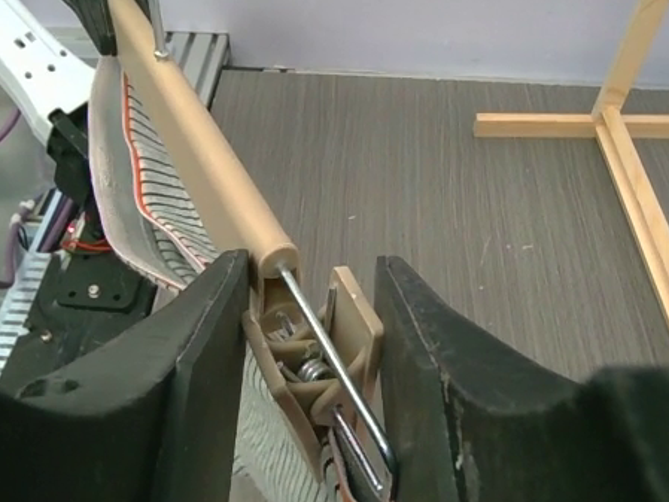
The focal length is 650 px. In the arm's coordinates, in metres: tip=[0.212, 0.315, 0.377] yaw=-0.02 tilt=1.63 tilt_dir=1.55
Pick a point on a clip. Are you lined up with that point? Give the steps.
Clip: pixel (318, 362)
Spot straight below the gripper: (309, 269)
Offset right in the image ≈ 0.002 m
Offset up in the image ≈ -0.019 m
Image right, in the arm's axes = (cos(yaw), sin(yaw)) = (cos(-0.02), sin(-0.02)) = (1.000, -0.020)
Image up, in the arm's axes = (-sin(yaw), cos(yaw)) = (0.020, 1.000)
Move = offset right × image right + offset up × image up = 0.002 × (1.000, -0.020) + (-0.019) × (0.020, 1.000) = (0.002, -0.019) m
Goal = tip + move = (0.212, 0.315) + (0.002, -0.019) = (0.214, 0.296) m
Length of the move = √(0.002² + (-0.019)²) = 0.019 m
Lined up (within 0.02 m)? 0.019 < 0.02, so yes
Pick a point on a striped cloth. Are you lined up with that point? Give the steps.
Striped cloth: pixel (139, 203)
Spot straight below the gripper: (309, 269)
Offset right in the image ≈ -0.061 m
Offset up in the image ≈ 0.066 m
Image right, in the arm's axes = (cos(yaw), sin(yaw)) = (cos(-0.02), sin(-0.02)) = (1.000, -0.020)
Image up, in the arm's axes = (-sin(yaw), cos(yaw)) = (0.020, 1.000)
Move = offset right × image right + offset up × image up = -0.061 × (1.000, -0.020) + 0.066 × (0.020, 1.000) = (-0.060, 0.067) m
Goal = tip + move = (0.212, 0.315) + (-0.060, 0.067) = (0.152, 0.382) m
Length of the move = √((-0.060)² + 0.067²) = 0.090 m
Lined up (within 0.02 m)? 0.090 ≥ 0.02, so no
